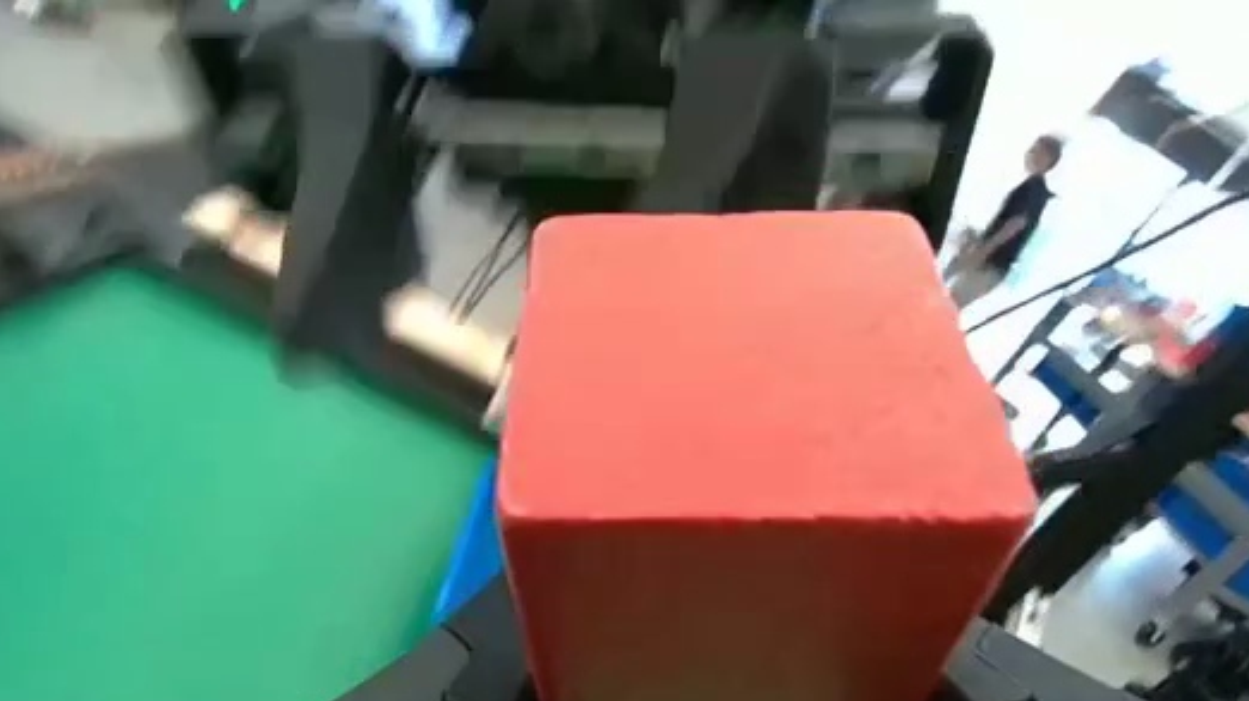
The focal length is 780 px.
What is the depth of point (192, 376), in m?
0.49
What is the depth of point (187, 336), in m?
0.52
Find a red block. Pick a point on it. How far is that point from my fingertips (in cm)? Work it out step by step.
Where the fingertips would meet: pixel (681, 573), depth ≈ 11.0 cm
Red block: pixel (747, 479), depth ≈ 4.7 cm
Ahead = object depth − fingertip depth = 4.7 − 11.0 = -6.3 cm
Right of the fingertips ≈ -0.2 cm
Down from the fingertips ≈ -1.7 cm
Total distance = √(ahead² + right² + down²) = √((-6.3)² + (-0.2)² + (-1.7)²) = 6.5 cm
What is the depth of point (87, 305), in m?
0.49
